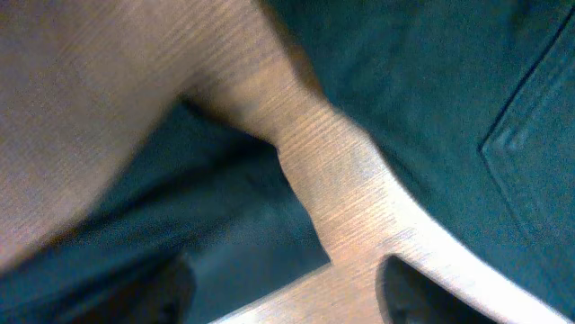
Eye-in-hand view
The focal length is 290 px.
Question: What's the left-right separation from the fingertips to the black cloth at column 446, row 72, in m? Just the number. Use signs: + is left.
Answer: -0.065

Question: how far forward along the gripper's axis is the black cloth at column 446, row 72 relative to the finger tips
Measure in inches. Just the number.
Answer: 2.0

